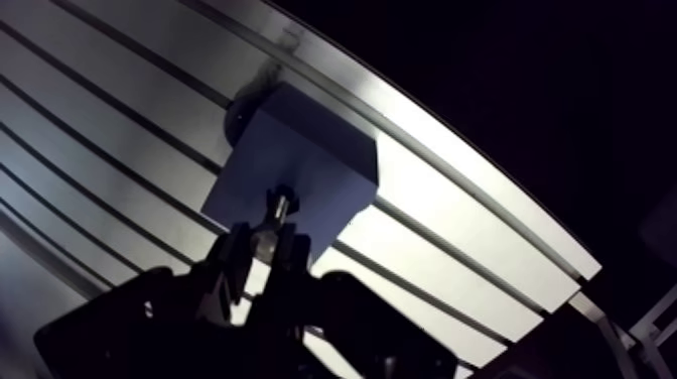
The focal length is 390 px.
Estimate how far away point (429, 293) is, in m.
0.32
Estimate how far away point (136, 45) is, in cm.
24.5
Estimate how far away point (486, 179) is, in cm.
26.8
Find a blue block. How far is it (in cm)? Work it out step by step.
Position in the image: (301, 150)
Opposite edges: (237, 143), (355, 213)
Size in pixels = √((355 - 237)² + (213 - 143)²) = 137 px
True size ≈ 7.3 cm
Distance from the camera = focal length × true size / size in pixels = 390 × 7.3 / 137 = 20.8 cm
